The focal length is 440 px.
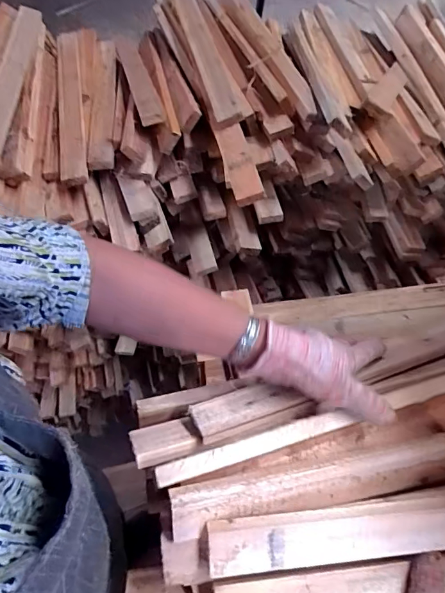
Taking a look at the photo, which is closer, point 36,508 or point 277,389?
point 36,508

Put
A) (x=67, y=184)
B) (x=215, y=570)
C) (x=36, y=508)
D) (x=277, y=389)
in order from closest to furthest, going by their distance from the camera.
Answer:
(x=36, y=508), (x=215, y=570), (x=277, y=389), (x=67, y=184)

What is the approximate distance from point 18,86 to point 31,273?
62.4 centimetres

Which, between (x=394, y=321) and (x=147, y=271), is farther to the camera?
(x=394, y=321)

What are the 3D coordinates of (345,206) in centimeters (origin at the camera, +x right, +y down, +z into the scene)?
(24.6, -18.1, 88.1)

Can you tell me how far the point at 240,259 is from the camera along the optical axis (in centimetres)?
95.4

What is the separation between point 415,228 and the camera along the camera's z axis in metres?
0.902

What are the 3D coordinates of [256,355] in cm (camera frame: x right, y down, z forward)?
(3.2, 5.6, 41.5)

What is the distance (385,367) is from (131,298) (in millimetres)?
301

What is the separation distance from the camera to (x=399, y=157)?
78.0 cm

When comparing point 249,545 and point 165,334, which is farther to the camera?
point 165,334

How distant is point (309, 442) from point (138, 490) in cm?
95.3

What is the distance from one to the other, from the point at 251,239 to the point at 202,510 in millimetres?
495

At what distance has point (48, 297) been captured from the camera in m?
0.365

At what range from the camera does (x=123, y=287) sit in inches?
16.09

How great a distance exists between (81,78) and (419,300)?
782mm

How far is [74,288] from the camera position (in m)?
0.386

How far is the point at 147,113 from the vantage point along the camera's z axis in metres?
0.756

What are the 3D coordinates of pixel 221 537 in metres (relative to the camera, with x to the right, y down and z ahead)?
(-0.001, 0.202, 0.368)

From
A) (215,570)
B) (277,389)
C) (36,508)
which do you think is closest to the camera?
(36,508)

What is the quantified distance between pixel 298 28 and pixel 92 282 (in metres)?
0.877

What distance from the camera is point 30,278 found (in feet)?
1.113

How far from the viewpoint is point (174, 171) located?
2.565 feet
